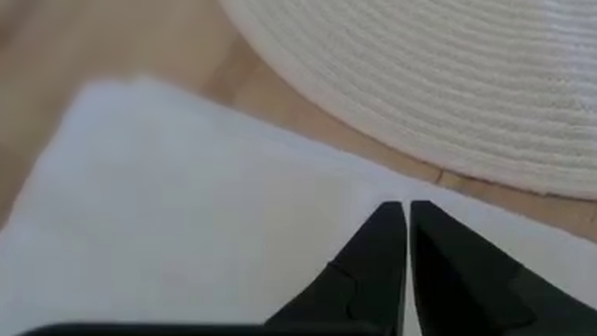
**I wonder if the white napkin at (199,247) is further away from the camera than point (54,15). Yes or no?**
no

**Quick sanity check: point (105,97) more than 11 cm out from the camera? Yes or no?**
yes

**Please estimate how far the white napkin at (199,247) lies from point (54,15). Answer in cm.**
13.9

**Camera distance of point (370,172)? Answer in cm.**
19.2

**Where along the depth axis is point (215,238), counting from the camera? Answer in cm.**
19.1

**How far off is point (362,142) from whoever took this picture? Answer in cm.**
19.7

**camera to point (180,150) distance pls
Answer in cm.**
20.8

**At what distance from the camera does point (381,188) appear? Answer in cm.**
18.9

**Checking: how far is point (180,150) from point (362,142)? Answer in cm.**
7.1

